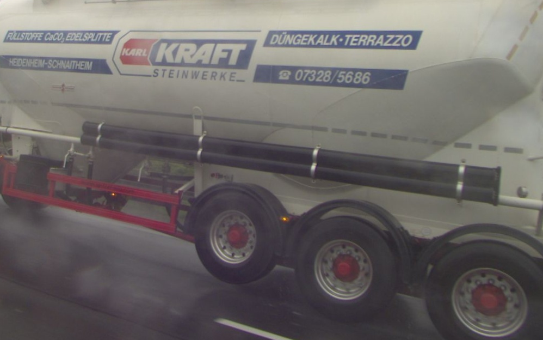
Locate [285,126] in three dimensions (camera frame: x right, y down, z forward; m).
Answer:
(0.15, -0.48, 6.23)

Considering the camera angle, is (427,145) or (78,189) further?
(78,189)

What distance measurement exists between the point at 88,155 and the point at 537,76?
5556 millimetres

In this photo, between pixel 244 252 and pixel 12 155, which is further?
pixel 12 155

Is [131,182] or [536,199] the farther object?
[131,182]

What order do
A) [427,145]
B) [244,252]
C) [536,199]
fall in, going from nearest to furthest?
[536,199], [427,145], [244,252]

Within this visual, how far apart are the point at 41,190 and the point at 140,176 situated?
2.33 metres

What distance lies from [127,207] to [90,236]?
0.86m

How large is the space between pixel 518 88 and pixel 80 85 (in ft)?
17.2

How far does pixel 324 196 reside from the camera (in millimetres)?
6366

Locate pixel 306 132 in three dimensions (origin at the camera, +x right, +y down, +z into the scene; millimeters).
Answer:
(373, -408, 6140)

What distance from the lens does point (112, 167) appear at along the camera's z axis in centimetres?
743

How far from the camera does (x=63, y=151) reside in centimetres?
771

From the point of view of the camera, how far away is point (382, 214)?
6061mm

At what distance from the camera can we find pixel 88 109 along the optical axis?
7.29 meters

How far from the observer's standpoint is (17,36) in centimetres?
763

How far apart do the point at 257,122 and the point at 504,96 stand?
8.09ft

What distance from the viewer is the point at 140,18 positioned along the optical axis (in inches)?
272

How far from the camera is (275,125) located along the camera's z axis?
628cm

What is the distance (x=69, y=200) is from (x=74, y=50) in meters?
2.66

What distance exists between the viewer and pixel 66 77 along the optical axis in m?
7.26

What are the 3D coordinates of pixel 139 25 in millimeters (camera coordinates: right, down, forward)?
(-1728, -1829, 6857)

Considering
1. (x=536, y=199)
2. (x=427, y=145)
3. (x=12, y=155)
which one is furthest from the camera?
(x=12, y=155)
